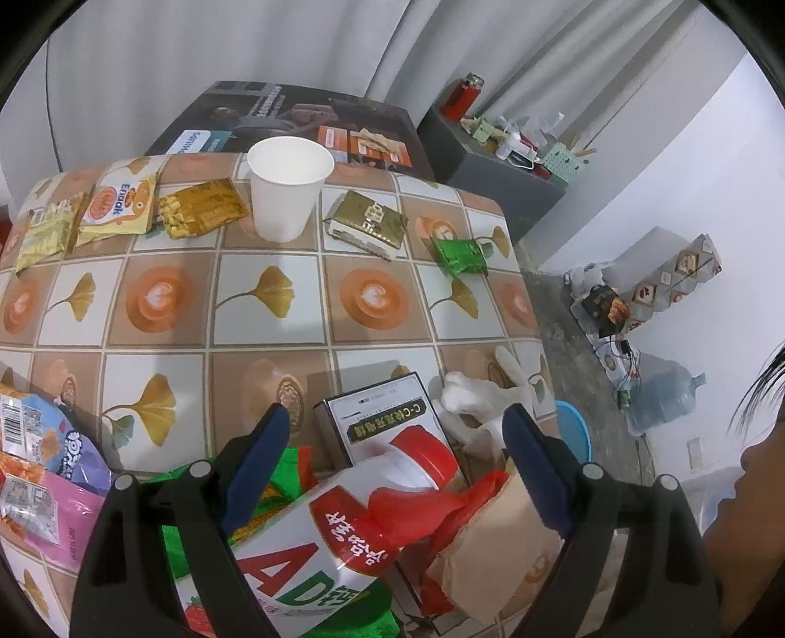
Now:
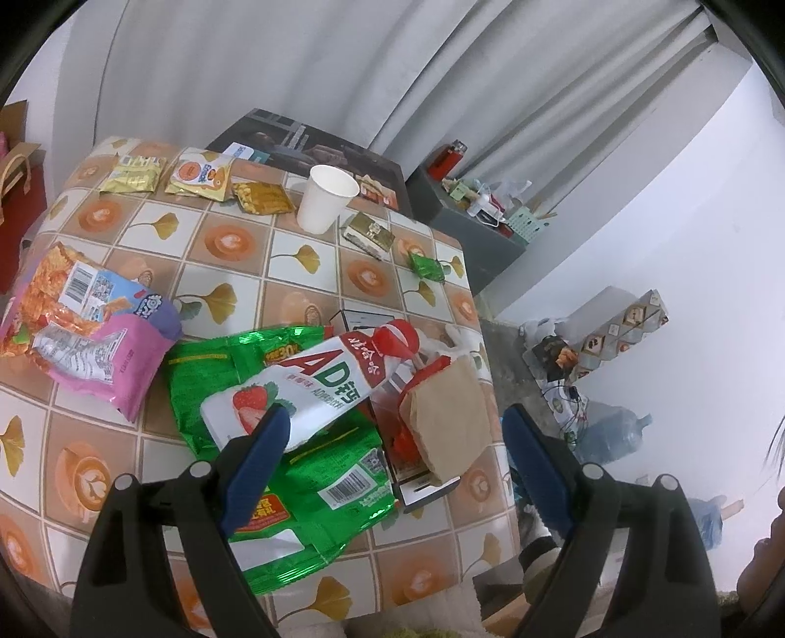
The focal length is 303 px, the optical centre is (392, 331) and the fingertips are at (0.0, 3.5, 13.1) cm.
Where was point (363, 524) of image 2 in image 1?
out of view
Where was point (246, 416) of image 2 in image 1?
out of view
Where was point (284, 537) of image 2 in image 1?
out of view
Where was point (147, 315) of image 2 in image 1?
[70, 472]
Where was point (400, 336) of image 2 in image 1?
[416, 482]
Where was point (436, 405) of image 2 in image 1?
[484, 553]
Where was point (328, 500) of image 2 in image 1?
out of view
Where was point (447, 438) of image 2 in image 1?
[498, 583]
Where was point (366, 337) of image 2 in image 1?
[357, 507]
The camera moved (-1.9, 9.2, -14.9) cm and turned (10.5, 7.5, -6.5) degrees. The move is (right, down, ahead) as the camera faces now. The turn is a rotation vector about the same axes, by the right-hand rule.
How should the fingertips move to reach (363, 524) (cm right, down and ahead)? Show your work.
Match in image 1: out of view, so can't triangulate
Estimated depth ≈ 17.5 cm
Right of the camera ≈ -2.0 cm
Down from the camera ≈ 13.1 cm
From the fingertips = (right, down, depth) − fingertips = (-2.0, 13.1, 17.5) − (0.0, 3.5, 13.1) = (-2.0, 9.6, 4.4) cm
Is that point where the fingertips would close? no
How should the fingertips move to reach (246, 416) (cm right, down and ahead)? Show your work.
Match in image 1: out of view, so can't triangulate
Estimated depth ≈ 17.1 cm
Right of the camera ≈ -9.3 cm
Down from the camera ≈ 5.4 cm
From the fingertips = (right, down, depth) − fingertips = (-9.3, 5.4, 17.1) − (0.0, 3.5, 13.1) = (-9.3, 1.9, 4.0) cm
Is that point where the fingertips would close? no
